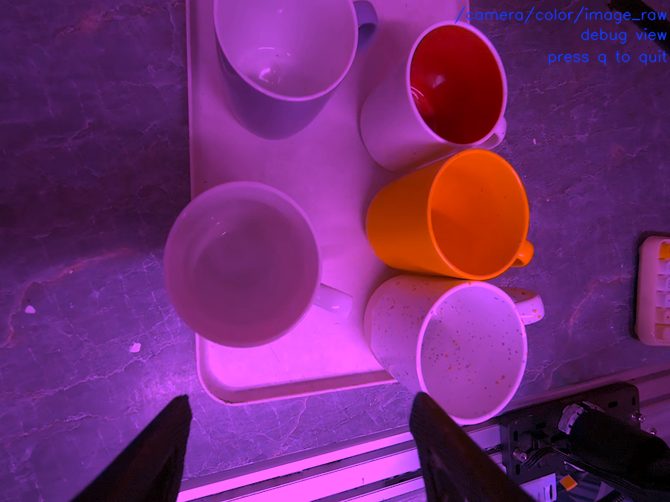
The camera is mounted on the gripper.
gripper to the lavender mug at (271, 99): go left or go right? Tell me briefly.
left

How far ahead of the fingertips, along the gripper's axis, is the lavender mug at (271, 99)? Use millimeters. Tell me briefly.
Around 126 mm to go.

